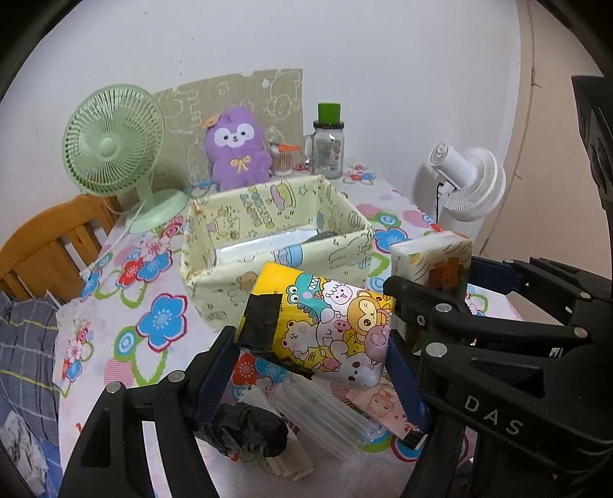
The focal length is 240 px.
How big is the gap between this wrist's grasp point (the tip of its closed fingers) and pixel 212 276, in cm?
10.4

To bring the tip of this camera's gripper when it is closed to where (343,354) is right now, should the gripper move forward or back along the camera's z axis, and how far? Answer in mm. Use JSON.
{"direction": "back", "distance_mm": 28}

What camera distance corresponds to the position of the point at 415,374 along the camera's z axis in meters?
0.072

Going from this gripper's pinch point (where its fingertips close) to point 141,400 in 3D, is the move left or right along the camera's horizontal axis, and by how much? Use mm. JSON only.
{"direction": "left", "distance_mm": 63}

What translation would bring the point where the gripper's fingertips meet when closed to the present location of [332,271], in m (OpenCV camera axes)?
(0.025, -0.031, 0.113)

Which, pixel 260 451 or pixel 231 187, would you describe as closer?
pixel 260 451

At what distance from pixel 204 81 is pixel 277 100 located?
0.199 meters

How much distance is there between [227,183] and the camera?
0.467 m

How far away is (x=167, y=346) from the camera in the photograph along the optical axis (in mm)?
238

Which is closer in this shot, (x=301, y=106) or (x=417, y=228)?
(x=417, y=228)

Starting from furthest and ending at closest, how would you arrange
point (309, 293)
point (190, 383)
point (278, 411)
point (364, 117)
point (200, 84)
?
point (364, 117), point (200, 84), point (278, 411), point (309, 293), point (190, 383)

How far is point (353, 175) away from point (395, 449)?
573mm

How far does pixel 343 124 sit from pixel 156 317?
523 millimetres

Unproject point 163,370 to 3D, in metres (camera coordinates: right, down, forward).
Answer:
(-0.169, 0.119, 0.215)

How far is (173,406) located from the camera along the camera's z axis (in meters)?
0.057

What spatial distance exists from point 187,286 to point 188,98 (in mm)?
513

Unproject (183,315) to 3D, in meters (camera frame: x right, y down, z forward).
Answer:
(-0.163, 0.062, 0.272)

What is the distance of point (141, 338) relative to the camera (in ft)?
0.795

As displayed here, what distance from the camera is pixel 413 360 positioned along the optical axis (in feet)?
0.263

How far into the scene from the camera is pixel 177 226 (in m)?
0.420

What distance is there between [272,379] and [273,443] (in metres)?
0.083

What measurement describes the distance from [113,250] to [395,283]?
0.533m

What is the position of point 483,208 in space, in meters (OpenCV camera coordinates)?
(0.549, -0.186, 0.575)

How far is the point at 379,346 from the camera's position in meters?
0.102

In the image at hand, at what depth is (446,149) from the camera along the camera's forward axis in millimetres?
564

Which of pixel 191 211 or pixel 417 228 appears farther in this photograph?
pixel 417 228

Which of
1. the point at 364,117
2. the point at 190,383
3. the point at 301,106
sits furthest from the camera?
the point at 364,117
